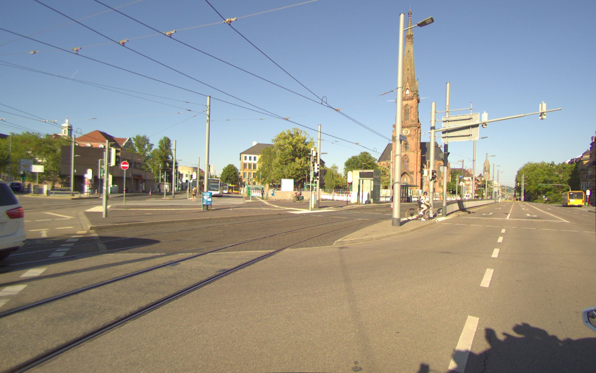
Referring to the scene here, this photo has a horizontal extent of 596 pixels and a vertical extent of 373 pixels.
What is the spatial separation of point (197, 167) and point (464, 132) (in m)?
50.4

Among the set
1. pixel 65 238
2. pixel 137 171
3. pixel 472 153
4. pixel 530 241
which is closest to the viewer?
pixel 65 238

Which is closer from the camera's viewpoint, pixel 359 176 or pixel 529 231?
pixel 529 231

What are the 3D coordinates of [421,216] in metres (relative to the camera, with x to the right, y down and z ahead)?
(7.02, 1.56, 17.73)

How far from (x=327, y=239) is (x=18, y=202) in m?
7.40

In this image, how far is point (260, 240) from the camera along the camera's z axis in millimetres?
9198

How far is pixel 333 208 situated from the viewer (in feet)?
84.5

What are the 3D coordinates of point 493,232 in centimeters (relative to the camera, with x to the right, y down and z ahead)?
(729, 159, 1153)

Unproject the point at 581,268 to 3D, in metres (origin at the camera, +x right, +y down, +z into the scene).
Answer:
(5.65, 1.54, 6.14)

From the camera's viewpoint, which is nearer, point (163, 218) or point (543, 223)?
point (163, 218)

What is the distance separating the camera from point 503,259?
7029 mm

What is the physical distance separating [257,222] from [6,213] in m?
9.47

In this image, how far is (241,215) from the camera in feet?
55.3

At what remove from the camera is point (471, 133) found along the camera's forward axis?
1813 cm

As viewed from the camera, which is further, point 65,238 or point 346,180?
point 346,180

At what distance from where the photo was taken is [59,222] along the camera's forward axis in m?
11.8

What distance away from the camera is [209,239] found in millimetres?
9077

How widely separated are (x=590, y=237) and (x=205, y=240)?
499 inches

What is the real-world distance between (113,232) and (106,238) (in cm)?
143

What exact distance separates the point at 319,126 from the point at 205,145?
35.7 ft

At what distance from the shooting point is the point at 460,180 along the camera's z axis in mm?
29736

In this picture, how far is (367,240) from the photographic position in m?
9.51

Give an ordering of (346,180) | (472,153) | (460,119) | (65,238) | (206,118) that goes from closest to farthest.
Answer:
(65,238) → (460,119) → (206,118) → (346,180) → (472,153)
